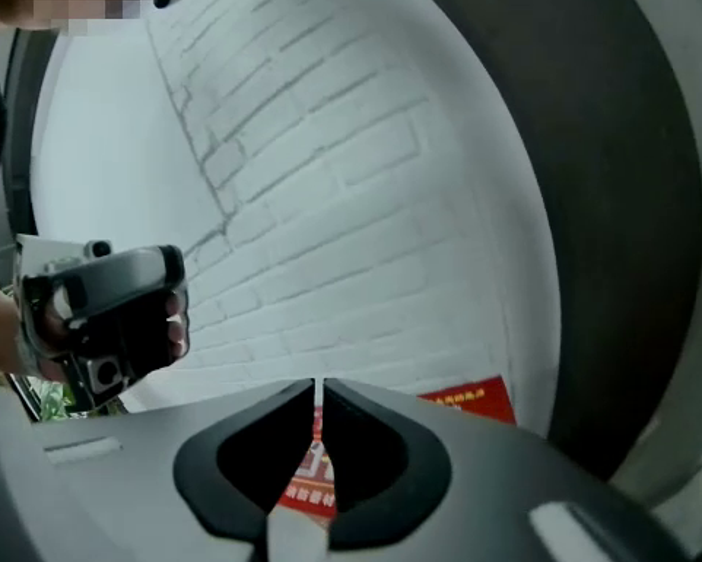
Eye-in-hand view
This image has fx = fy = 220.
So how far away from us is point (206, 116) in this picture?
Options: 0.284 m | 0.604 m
0.284 m
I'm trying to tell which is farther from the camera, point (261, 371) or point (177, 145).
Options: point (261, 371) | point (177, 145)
point (261, 371)
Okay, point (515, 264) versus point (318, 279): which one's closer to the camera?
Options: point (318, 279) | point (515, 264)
point (515, 264)
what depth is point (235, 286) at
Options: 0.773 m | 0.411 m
0.411 m
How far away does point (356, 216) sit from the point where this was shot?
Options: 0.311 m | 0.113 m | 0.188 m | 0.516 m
0.311 m
